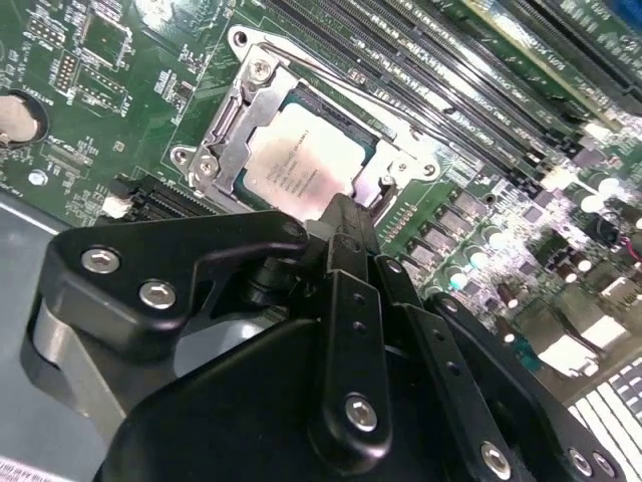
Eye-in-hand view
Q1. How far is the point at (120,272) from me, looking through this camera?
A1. The camera is 72 millimeters from the point at (120,272).

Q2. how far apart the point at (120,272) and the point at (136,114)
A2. Close to 122 millimeters.

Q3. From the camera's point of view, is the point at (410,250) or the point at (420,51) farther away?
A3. The farther one is the point at (410,250).

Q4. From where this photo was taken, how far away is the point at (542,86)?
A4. The point at (542,86) sits about 155 millimeters away.

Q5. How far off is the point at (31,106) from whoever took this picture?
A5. Depth: 166 millimeters.

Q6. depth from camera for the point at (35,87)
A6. I'd say 167 millimeters.

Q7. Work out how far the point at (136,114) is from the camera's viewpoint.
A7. 170 millimeters from the camera.

